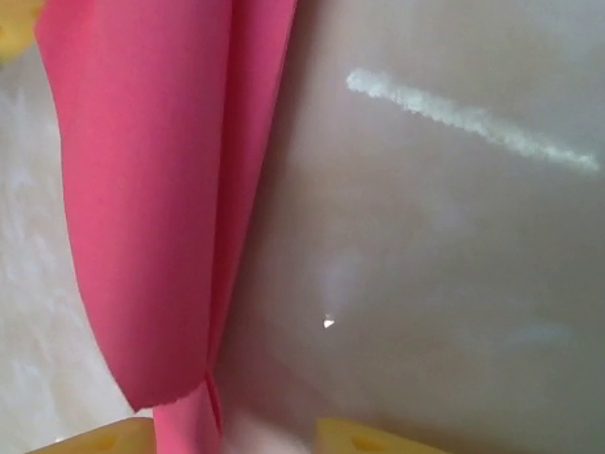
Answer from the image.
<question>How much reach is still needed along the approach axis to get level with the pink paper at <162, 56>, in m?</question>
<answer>0.016 meters</answer>
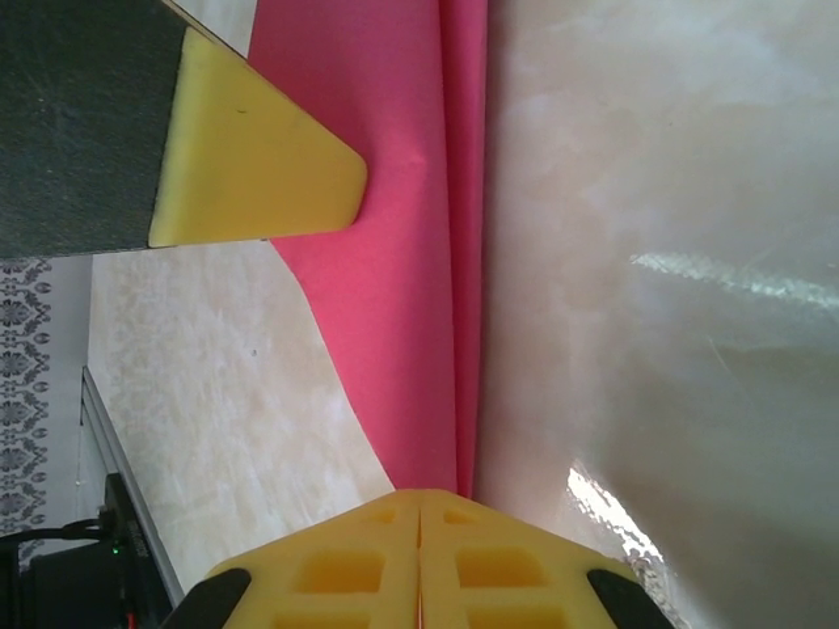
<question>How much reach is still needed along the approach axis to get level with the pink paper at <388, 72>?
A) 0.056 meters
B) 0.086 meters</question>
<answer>A)</answer>
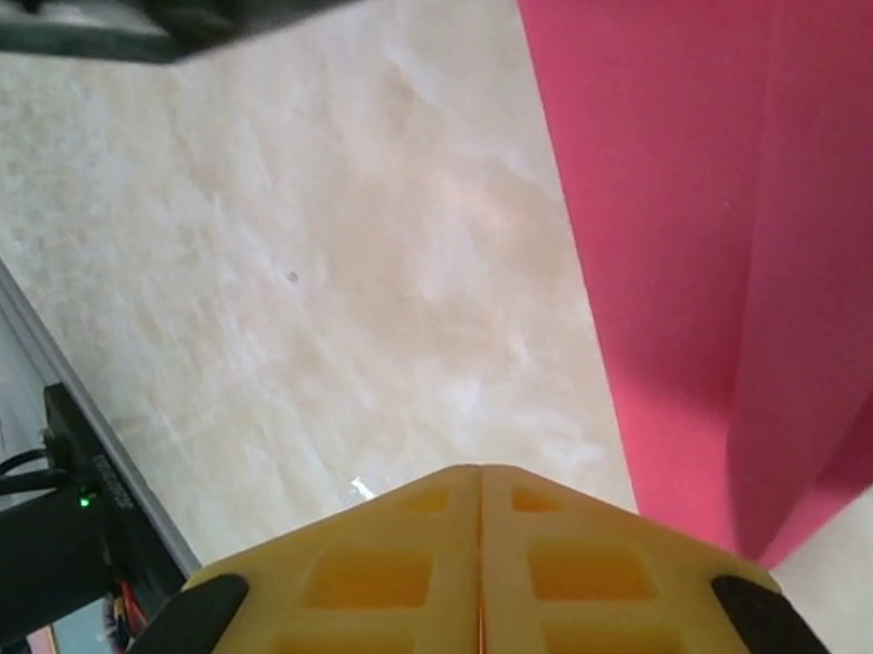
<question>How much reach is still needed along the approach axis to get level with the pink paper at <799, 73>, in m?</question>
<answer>0.021 meters</answer>
